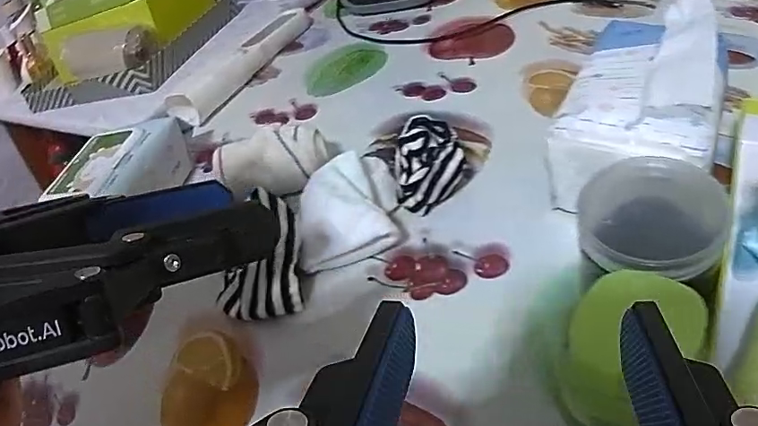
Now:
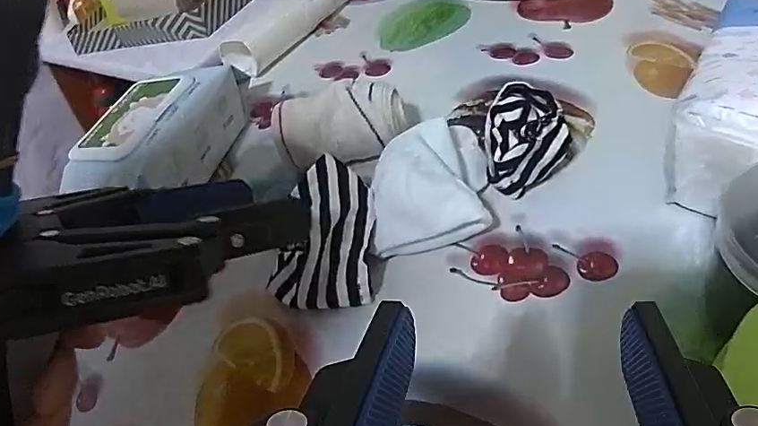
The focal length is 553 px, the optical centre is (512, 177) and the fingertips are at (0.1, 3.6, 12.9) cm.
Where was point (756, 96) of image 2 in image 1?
[613, 108]
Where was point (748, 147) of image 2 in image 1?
[608, 152]
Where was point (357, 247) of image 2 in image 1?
[288, 265]
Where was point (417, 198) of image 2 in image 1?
[335, 220]
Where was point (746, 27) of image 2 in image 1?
[616, 49]
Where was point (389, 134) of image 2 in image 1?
[312, 167]
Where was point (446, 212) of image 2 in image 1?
[359, 229]
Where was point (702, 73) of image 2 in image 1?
[573, 93]
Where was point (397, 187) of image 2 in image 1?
[318, 212]
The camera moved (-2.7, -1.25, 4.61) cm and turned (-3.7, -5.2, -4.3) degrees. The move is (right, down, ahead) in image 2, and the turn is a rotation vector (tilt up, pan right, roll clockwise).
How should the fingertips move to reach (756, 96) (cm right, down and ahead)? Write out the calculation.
In image 1: (613, 108)
Lens distortion: too large to triangulate
Depth ~ 22.4 cm
Right of the camera ~ 10.7 cm
Down from the camera ~ -3.6 cm
From the fingertips = (right, down, depth) - fingertips = (10.7, -3.6, 22.4) - (0.1, 3.6, 12.9) = (10.6, -7.2, 9.5) cm
Between the fingers? no
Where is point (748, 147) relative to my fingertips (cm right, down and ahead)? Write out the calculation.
In image 1: (608, 152)
Lens distortion: too large to triangulate
Depth ~ 22.2 cm
Right of the camera ~ 10.2 cm
Down from the camera ~ -1.3 cm
From the fingertips = (right, down, depth) - fingertips = (10.2, -1.3, 22.2) - (0.1, 3.6, 12.9) = (10.1, -4.9, 9.3) cm
Between the fingers? no
